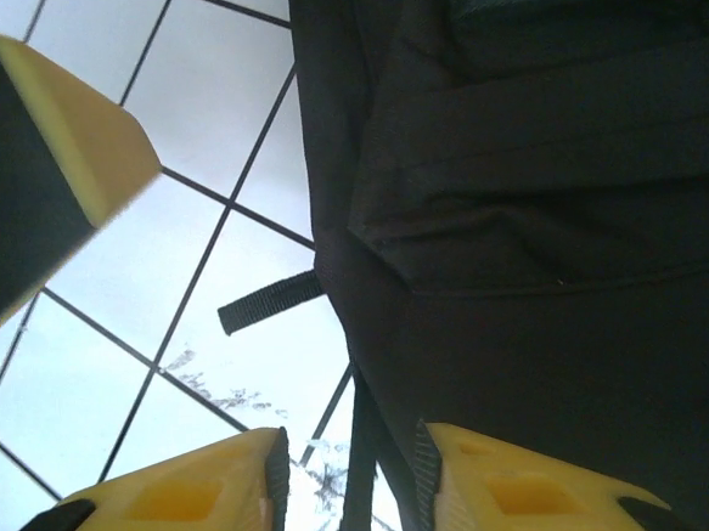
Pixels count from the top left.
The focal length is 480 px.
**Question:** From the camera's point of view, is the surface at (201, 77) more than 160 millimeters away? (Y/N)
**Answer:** Y

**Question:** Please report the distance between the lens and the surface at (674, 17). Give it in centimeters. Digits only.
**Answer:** 14.5

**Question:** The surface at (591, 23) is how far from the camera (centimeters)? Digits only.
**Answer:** 15.1

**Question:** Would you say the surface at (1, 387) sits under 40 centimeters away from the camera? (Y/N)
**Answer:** Y

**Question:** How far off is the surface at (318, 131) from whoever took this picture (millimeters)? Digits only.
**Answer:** 173

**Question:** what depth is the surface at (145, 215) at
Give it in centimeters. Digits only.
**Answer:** 27.3

